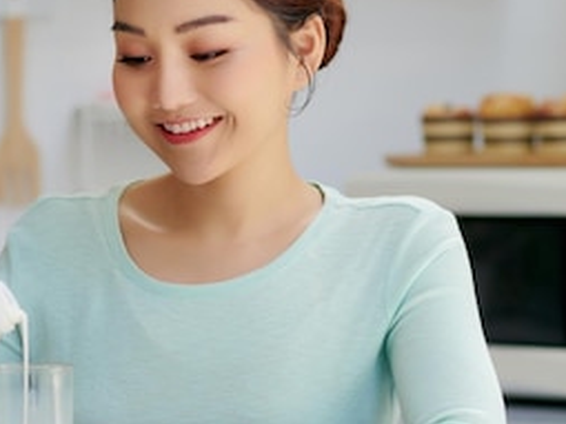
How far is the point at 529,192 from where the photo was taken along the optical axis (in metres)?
2.95

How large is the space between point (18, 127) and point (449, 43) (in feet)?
2.30

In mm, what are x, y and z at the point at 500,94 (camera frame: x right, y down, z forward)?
(325, -176, 3202)

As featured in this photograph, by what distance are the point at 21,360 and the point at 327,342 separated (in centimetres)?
29

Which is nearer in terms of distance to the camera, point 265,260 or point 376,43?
point 265,260

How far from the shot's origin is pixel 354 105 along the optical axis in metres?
3.37

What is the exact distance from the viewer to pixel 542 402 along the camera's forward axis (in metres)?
3.02

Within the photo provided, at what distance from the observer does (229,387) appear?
1.78 metres

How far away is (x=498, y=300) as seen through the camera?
3.00 meters

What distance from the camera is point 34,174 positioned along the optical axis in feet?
10.7

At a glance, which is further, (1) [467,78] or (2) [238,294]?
(1) [467,78]

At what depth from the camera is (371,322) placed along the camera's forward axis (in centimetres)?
180

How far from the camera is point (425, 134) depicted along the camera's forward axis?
3118mm

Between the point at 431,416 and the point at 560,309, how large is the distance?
4.20ft

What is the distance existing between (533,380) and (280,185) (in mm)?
1165

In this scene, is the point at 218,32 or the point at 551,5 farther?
the point at 551,5

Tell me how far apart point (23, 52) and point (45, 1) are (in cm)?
9

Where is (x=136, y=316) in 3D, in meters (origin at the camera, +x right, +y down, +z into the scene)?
(-0.12, 0.09, 1.81)

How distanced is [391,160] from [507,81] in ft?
1.25

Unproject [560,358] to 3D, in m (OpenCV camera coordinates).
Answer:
(0.38, 0.20, 2.94)

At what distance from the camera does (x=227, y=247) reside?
1.84 metres
